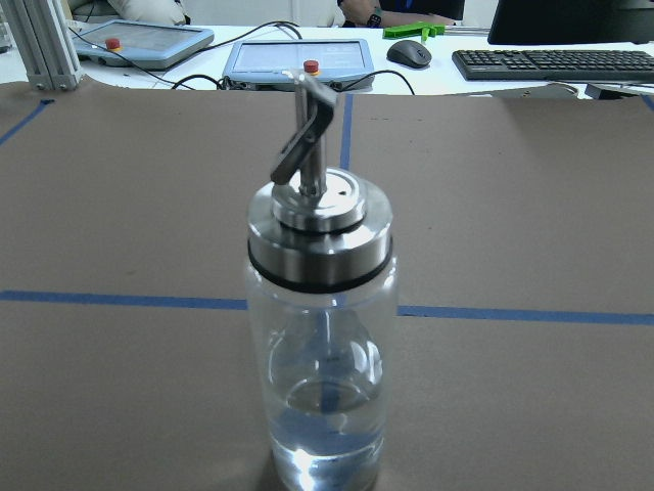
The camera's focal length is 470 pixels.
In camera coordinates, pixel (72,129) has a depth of 22 inches.
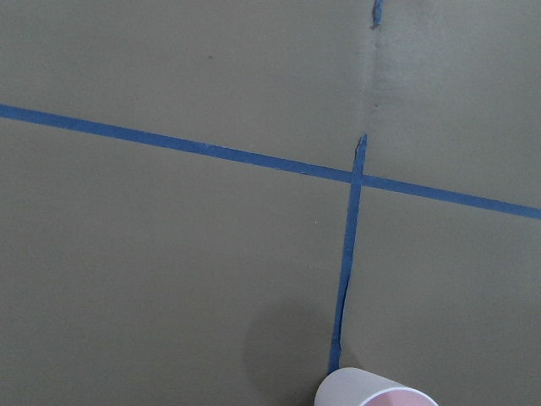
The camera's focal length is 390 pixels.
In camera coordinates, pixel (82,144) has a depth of 12 inches.
